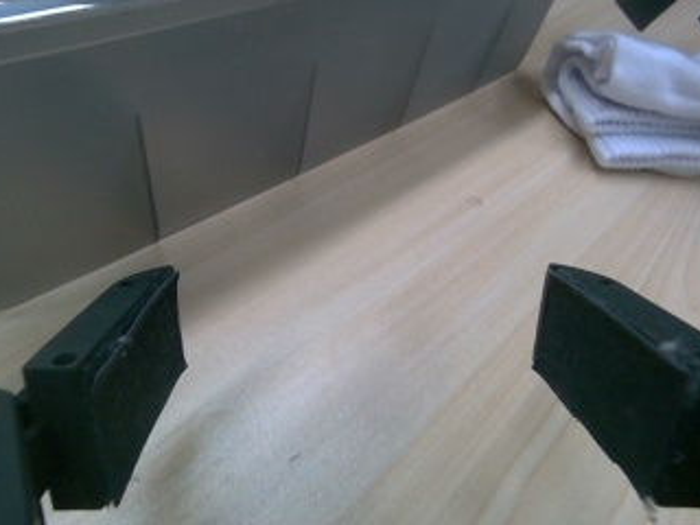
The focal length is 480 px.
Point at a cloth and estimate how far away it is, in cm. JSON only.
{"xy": [672, 112], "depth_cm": 19.8}
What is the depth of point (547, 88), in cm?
24.1
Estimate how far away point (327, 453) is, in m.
0.12
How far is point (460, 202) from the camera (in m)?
0.19
